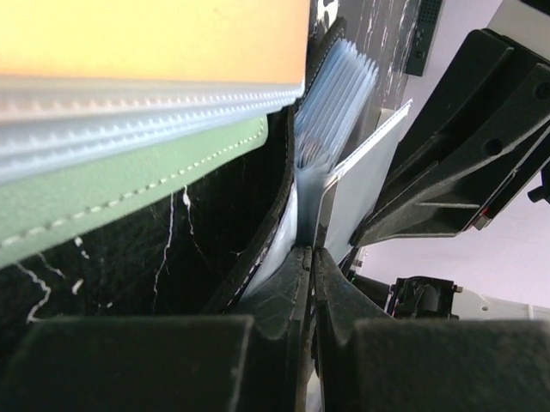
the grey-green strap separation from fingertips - 0.11 m
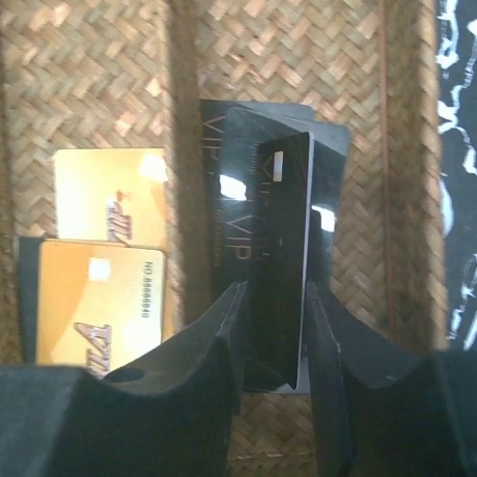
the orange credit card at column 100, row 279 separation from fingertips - 0.09 m
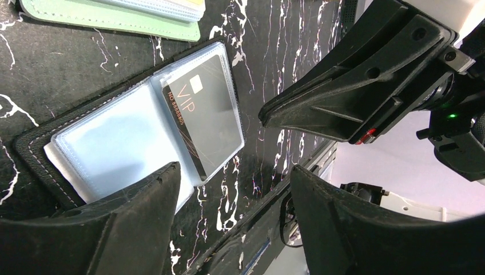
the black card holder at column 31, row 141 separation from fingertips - 0.10 m
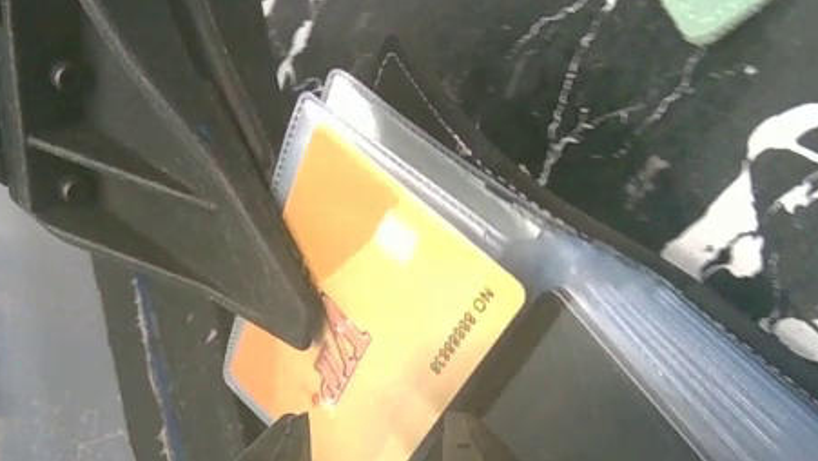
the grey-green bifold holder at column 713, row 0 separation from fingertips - 0.10 m
